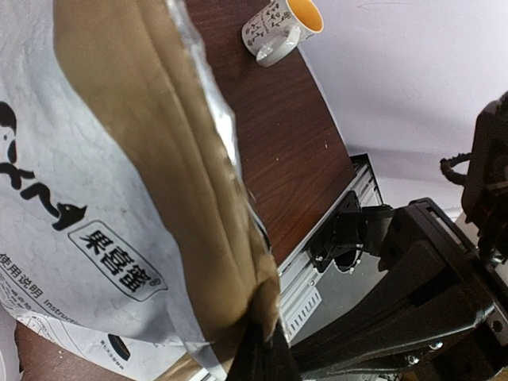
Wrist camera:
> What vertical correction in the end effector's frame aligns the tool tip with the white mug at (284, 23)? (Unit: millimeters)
The gripper's vertical error to the white mug at (284, 23), expressed in its own frame, is 185 millimeters up.
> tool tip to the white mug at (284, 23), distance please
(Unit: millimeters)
The straight-line distance between the gripper tips and the white mug at (284, 23) is 404 millimeters.
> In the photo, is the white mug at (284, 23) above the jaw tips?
Yes.
